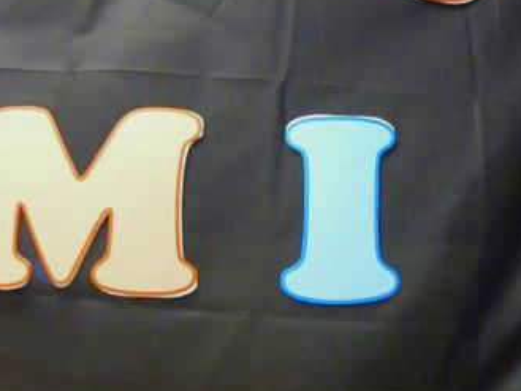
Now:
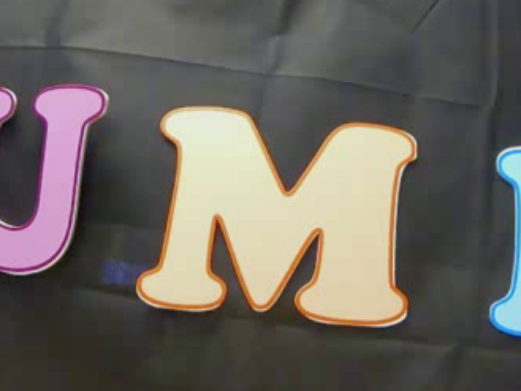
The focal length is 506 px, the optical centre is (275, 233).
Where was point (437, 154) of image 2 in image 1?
[225, 130]
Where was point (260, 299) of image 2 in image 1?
[60, 276]
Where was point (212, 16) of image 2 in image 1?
[27, 23]
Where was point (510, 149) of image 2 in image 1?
[300, 119]
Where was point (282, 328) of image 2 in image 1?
[83, 302]
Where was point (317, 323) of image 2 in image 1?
[113, 296]
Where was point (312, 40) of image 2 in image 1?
[112, 35]
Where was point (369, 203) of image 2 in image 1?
[156, 181]
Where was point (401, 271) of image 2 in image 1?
[189, 243]
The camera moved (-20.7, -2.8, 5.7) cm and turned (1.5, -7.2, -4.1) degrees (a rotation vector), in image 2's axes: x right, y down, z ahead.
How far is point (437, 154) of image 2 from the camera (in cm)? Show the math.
In image 1: (225, 130)
Lens distortion: too large to triangulate
Estimated depth ~ 69.7 cm
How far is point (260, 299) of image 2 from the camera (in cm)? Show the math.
In image 1: (60, 276)
Lens distortion: too large to triangulate
Estimated depth ~ 66.6 cm
